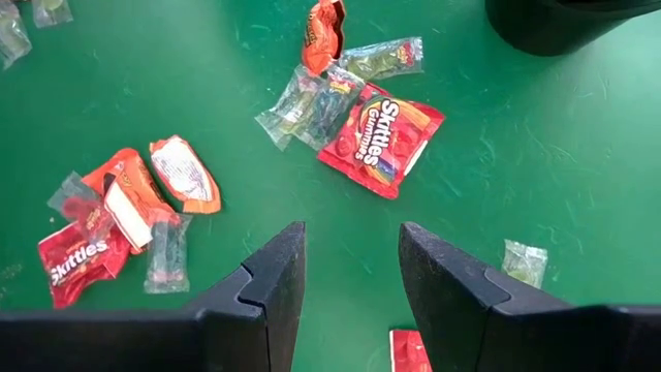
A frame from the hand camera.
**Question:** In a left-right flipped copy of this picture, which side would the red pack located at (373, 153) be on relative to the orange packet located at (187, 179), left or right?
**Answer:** left

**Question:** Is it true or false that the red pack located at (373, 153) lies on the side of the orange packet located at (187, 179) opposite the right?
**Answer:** false

